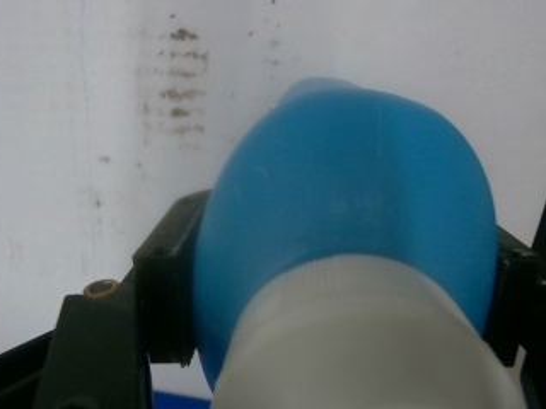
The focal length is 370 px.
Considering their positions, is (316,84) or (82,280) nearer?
(316,84)

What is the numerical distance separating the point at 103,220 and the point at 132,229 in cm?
2.1

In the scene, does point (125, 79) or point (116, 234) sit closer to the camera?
point (125, 79)

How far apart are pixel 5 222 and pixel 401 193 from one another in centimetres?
29.0

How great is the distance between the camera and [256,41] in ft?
0.714

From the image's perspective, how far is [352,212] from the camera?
0.071 m

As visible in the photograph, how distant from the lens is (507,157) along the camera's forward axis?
8.81 inches

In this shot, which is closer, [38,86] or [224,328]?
[224,328]

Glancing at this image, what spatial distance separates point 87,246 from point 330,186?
243 mm

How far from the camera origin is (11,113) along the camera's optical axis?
9.57 inches

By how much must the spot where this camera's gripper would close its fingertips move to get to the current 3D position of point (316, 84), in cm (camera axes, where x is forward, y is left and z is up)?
(10.3, -1.3, 7.8)

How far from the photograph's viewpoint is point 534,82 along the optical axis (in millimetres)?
210

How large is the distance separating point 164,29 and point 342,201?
0.647 feet

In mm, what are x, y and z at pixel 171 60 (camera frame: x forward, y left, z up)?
(225, 61, 87)

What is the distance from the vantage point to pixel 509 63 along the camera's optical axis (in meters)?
0.209

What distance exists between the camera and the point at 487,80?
0.212 meters

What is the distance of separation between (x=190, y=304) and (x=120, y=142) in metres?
0.190

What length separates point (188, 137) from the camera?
0.778 ft

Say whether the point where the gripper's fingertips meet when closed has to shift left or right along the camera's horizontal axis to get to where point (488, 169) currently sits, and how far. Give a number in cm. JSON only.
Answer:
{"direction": "right", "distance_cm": 12.2}

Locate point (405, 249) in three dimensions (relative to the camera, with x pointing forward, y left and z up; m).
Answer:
(0.070, -0.025, -0.009)

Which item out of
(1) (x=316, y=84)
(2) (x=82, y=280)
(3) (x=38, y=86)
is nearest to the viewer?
(1) (x=316, y=84)

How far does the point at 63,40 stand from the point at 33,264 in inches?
6.30

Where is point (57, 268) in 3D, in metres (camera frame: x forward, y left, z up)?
(0.274, 0.158, -0.047)

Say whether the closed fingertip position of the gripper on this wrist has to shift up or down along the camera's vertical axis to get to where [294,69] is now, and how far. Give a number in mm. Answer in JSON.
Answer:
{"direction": "up", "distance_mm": 88}

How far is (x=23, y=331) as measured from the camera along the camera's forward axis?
293 millimetres

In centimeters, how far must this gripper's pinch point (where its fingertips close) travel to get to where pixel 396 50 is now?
15.1

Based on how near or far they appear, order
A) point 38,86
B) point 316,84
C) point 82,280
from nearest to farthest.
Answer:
point 316,84
point 38,86
point 82,280
